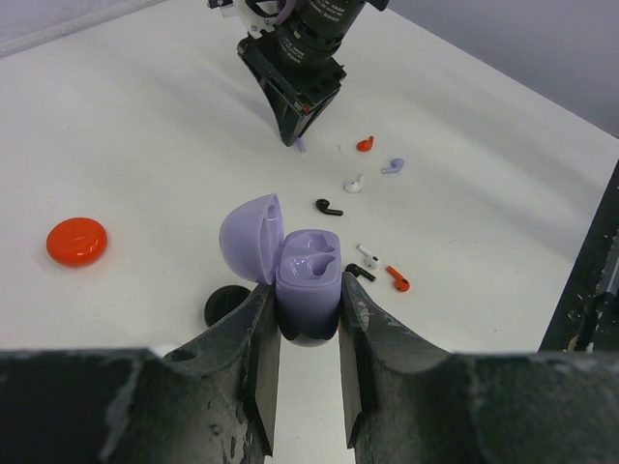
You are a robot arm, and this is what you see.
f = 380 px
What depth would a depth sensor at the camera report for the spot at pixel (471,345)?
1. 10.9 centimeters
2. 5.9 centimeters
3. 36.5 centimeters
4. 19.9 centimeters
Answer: 3.
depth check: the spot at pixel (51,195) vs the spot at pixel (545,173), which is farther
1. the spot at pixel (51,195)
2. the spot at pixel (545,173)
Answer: 2.
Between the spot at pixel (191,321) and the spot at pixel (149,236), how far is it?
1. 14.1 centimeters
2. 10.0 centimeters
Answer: 2.
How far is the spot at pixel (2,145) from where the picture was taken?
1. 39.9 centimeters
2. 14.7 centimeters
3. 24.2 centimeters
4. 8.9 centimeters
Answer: 1.
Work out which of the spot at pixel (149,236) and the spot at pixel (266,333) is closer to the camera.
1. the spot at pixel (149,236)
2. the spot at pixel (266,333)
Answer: 2.
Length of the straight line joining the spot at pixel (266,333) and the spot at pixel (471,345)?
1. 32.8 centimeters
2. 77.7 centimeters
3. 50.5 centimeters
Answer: 1.
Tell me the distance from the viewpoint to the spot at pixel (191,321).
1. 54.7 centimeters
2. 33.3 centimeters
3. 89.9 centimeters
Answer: 2.
